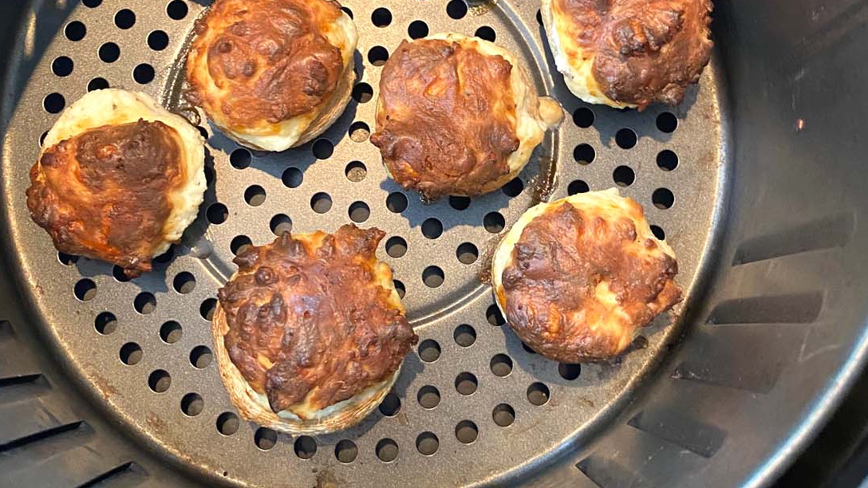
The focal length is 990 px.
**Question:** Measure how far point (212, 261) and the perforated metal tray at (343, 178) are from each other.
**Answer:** around 0.041 metres

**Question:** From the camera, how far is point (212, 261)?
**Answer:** around 0.261 metres

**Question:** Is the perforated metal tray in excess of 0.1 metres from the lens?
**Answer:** yes

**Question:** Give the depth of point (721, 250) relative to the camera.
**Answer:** around 0.254 metres

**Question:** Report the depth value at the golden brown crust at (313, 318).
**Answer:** around 0.233 metres

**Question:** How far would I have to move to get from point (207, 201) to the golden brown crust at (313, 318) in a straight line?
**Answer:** around 0.051 metres

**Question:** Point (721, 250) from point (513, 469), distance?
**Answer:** around 0.077 metres

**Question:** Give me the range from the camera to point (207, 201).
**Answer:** around 0.263 metres

